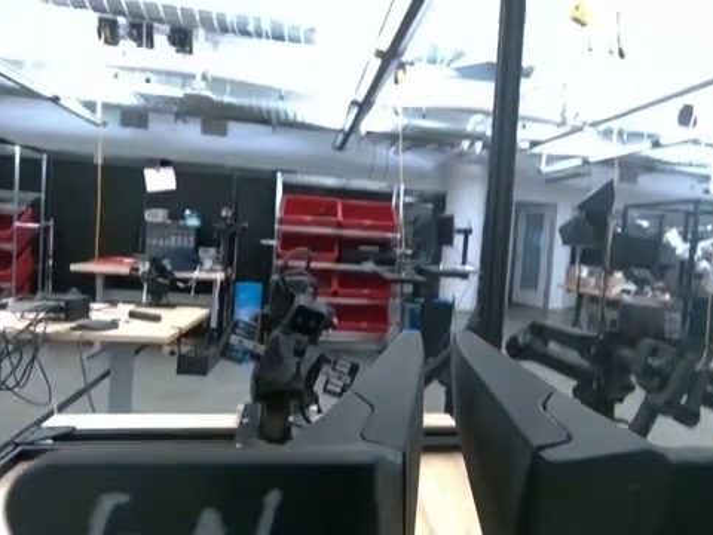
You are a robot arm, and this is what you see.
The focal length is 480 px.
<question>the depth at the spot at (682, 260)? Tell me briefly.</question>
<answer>Depth: 4.29m.</answer>
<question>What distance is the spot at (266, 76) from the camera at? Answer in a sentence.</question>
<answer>The spot at (266, 76) sits about 3.97m away.</answer>
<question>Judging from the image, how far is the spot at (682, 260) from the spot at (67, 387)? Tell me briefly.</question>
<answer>Roughly 4.95m.</answer>
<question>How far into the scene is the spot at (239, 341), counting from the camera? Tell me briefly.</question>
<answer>Roughly 0.64m from the viewpoint.</answer>
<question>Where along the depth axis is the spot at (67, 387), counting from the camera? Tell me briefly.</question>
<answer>Looks like 2.69m.</answer>
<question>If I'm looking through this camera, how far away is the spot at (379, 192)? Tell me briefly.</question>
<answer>About 4.31m.</answer>
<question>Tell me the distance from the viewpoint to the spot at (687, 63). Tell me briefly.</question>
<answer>About 3.53m from the camera.</answer>
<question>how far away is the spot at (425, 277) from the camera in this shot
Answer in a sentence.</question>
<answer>I'd say 3.83m.</answer>
